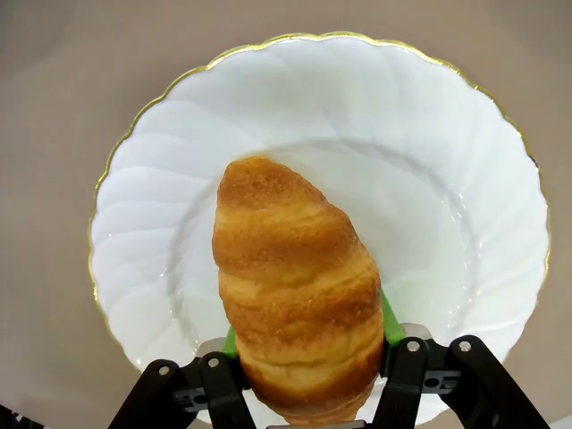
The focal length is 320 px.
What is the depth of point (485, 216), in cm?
12.1
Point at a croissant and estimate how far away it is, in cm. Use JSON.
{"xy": [298, 276], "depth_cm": 10.1}
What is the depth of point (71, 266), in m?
0.151
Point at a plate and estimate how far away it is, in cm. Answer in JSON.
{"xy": [404, 143], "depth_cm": 11.3}
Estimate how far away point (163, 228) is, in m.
0.130
